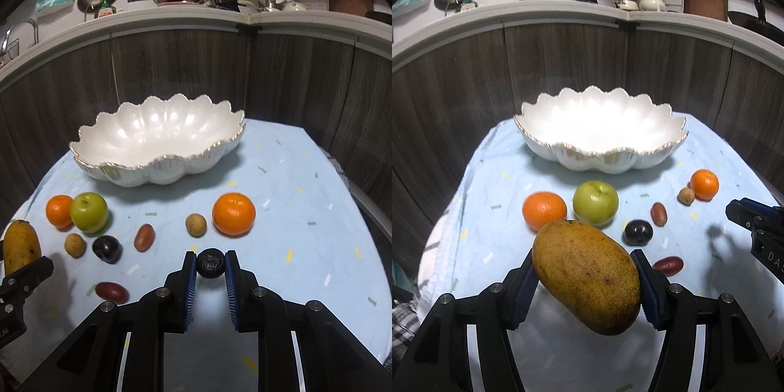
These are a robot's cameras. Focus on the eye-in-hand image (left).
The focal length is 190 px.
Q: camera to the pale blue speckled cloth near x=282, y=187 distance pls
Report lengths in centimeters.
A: 23.6 cm.
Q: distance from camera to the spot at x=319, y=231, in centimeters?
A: 17.7 cm.
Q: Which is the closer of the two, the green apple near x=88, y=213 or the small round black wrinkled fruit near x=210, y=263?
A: The small round black wrinkled fruit.
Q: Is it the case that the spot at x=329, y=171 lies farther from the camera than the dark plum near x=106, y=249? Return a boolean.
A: True
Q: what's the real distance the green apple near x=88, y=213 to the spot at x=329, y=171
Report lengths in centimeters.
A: 35.1 cm.
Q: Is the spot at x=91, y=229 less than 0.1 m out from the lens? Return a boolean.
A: False
